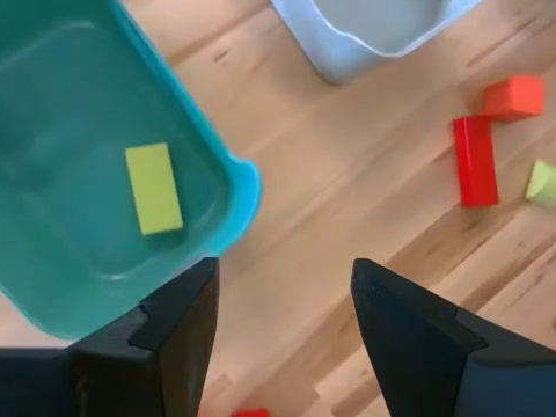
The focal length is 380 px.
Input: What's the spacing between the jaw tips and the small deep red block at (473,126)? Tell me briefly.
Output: 27.3 cm, roughly.
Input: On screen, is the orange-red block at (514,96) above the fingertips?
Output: Yes.
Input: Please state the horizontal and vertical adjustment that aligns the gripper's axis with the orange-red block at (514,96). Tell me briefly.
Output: Shift 19.2 cm to the right and 4.1 cm up.
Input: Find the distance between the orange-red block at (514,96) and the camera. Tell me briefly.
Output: Close to 29.5 cm.
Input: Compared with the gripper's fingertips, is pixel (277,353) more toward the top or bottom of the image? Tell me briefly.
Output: Pixel (277,353) is closer to the bottom edge than the gripper's fingertips.
